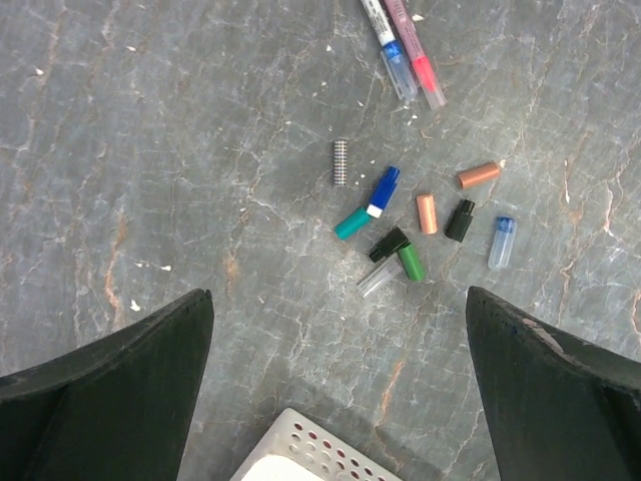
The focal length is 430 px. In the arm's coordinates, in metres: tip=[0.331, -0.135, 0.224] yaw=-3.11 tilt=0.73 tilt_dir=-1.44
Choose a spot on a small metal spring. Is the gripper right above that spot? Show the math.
Small metal spring: pixel (341, 160)
Where the gripper would land: (362, 225)
Gap right in the picture ≈ -0.017 m
Gap up in the picture ≈ 0.052 m
Picture right, in the arm's axes = (cos(yaw), sin(yaw)) = (cos(-3.11), sin(-3.11)) = (-1.000, -0.032)
Picture up, in the arm's axes = (-sin(yaw), cos(yaw)) = (0.032, -1.000)
Move = gap right × picture right + gap up × picture up = -0.017 × (-1.000, -0.032) + 0.052 × (0.032, -1.000) = (0.019, -0.051) m
Target = tip + move = (0.331, -0.135) + (0.019, -0.051) = (0.350, -0.186) m
Distance to move = √(0.019² + (-0.051)²) = 0.054 m
Lined up (within 0.02 m)? 0.054 ≥ 0.02, so no
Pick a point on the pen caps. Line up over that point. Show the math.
Pen caps: pixel (427, 214)
Where the gripper would land: (362, 225)
Gap right in the picture ≈ 0.051 m
Gap up in the picture ≈ 0.008 m
Picture right, in the arm's axes = (cos(yaw), sin(yaw)) = (cos(-3.11), sin(-3.11)) = (-1.000, -0.032)
Picture up, in the arm's axes = (-sin(yaw), cos(yaw)) = (0.032, -1.000)
Move = gap right × picture right + gap up × picture up = 0.051 × (-1.000, -0.032) + 0.008 × (0.032, -1.000) = (-0.051, -0.010) m
Target = tip + move = (0.331, -0.135) + (-0.051, -0.010) = (0.280, -0.145) m
Distance to move = √((-0.051)² + (-0.010)²) = 0.052 m
Lined up before the move (within 0.02 m)? 0.052 ≥ 0.02, so no
